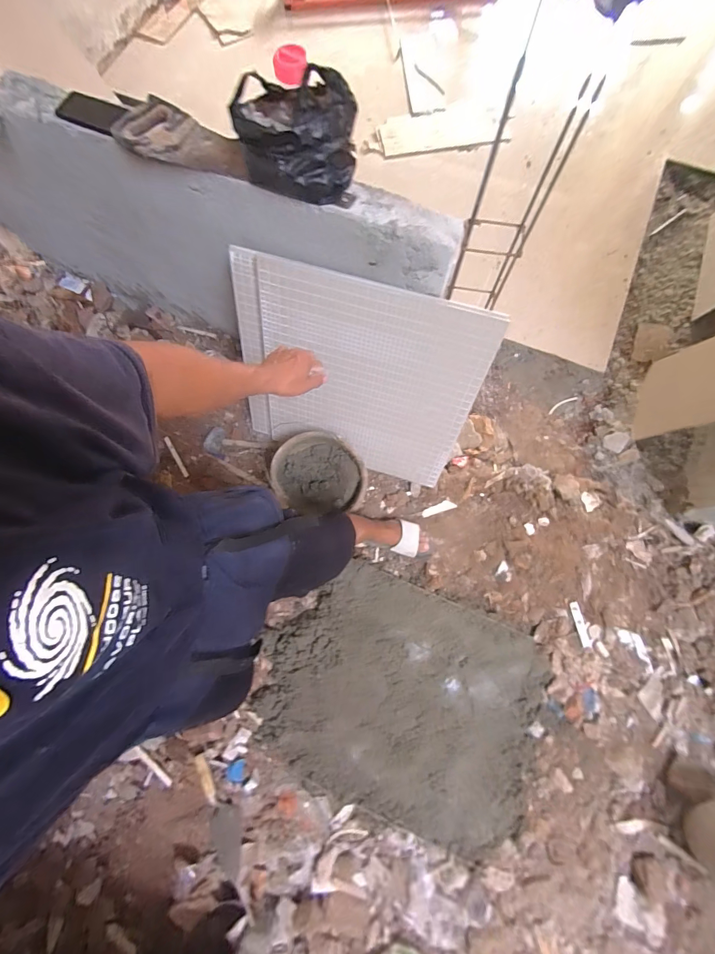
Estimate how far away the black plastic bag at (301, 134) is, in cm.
67.9
